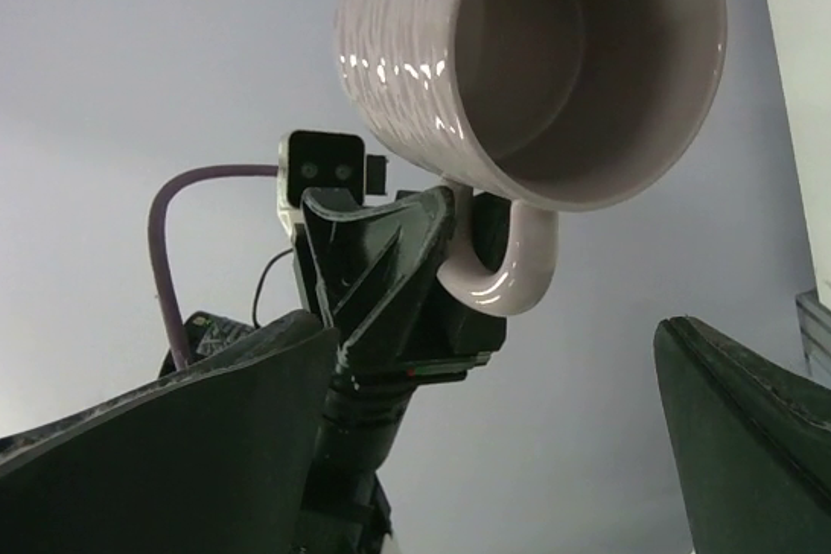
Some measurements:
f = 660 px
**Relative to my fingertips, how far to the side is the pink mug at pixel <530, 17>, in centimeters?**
right by 1.2

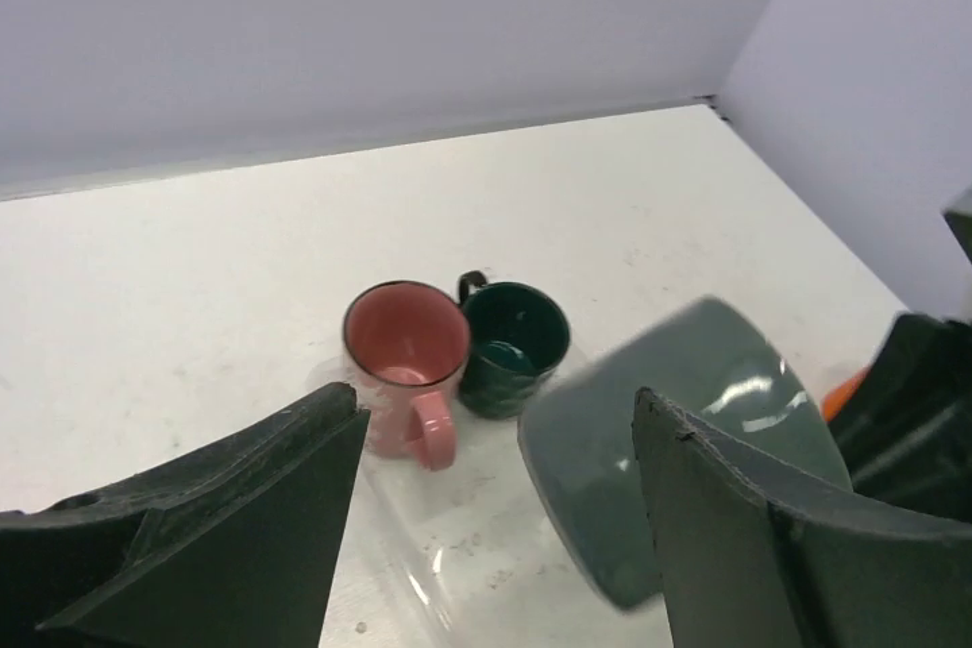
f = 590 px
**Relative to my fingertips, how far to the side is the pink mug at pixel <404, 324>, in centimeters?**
left by 7.9

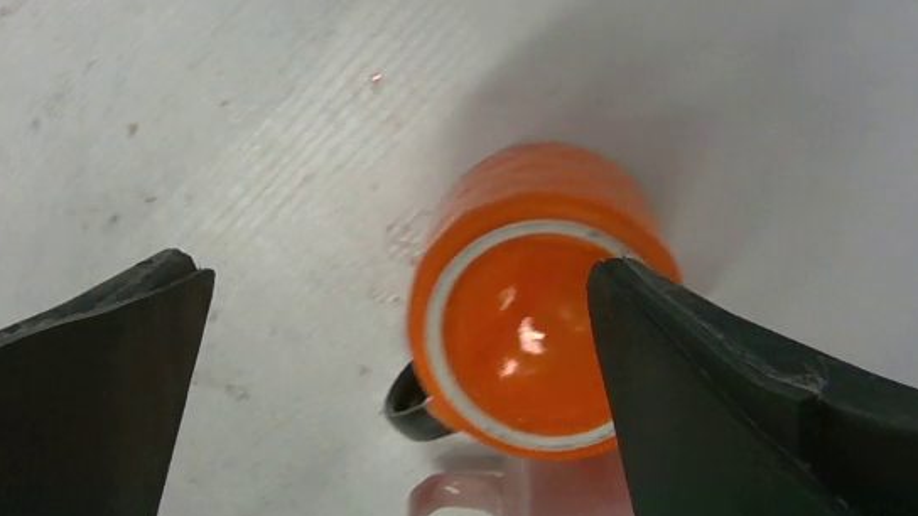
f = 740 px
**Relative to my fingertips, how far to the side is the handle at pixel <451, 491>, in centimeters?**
right by 2.2

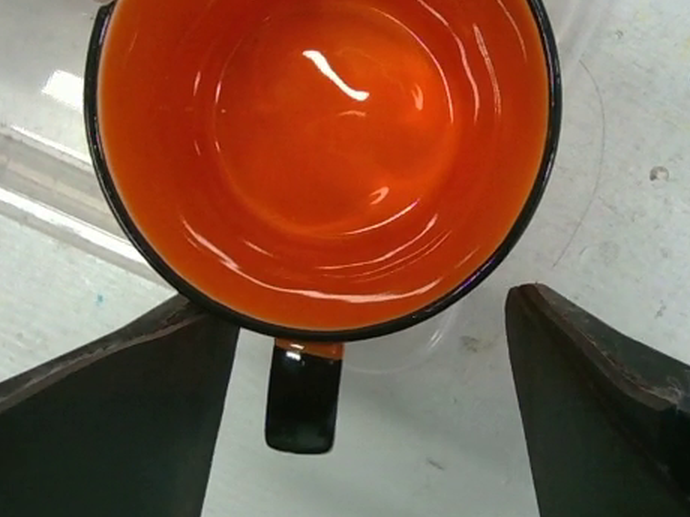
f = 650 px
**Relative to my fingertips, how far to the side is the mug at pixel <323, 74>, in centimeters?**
left by 1.0

